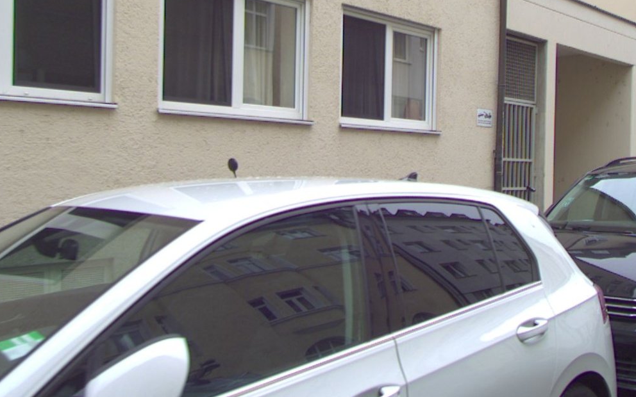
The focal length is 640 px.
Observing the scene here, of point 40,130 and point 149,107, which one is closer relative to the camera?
point 40,130

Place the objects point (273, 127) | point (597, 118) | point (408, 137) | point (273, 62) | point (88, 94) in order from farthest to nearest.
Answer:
point (597, 118) > point (408, 137) > point (273, 62) > point (273, 127) > point (88, 94)

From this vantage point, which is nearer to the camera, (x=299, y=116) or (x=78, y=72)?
(x=78, y=72)

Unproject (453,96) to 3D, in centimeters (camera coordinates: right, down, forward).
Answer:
(181, -132, 853)

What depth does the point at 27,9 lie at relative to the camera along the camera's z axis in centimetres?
493

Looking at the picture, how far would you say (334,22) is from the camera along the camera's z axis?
6.99m

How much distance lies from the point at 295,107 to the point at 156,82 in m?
1.73

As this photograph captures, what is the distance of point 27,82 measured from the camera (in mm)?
4938

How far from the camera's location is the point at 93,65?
208 inches

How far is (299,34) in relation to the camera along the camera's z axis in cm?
683

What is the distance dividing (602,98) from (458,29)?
235 inches

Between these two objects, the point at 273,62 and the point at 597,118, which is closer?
the point at 273,62

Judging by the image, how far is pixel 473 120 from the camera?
349 inches

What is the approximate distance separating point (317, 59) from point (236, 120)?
4.14ft

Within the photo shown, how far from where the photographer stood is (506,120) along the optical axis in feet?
30.8

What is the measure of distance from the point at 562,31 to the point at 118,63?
785cm

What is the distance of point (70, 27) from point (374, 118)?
12.3 feet

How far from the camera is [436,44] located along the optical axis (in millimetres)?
8309

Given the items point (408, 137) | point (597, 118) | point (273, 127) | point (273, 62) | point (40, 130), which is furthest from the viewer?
point (597, 118)

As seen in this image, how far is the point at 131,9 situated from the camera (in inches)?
212

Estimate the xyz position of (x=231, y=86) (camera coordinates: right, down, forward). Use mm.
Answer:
(-864, -1080, 6281)

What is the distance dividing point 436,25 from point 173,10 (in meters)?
3.78

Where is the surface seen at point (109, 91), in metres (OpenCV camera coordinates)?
(-1.79, -0.89, 5.38)
